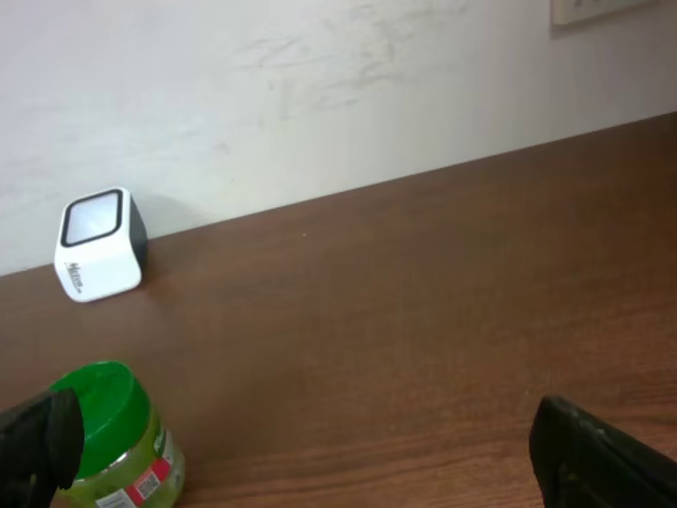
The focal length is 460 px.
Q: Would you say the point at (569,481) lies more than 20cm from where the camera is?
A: No.
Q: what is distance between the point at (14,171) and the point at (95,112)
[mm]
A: roughly 143mm
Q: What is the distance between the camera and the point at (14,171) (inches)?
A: That's 21.8in.
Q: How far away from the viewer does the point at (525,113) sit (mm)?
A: Close to 586mm.
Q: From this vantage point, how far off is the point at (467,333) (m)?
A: It's roughly 0.350m from the lens.
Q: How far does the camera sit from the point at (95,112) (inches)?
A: The point at (95,112) sits about 20.8in away.
